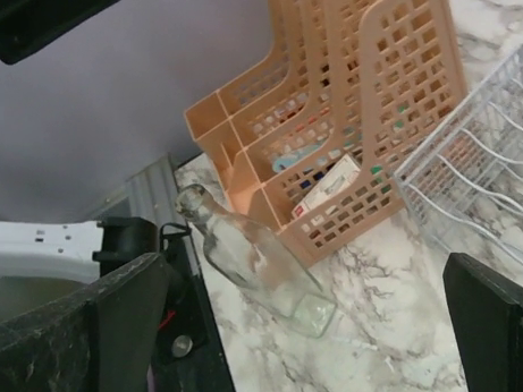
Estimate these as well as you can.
Input: Figure out the distance from the fingertips to the bottle.
Output: Roughly 0.318 m
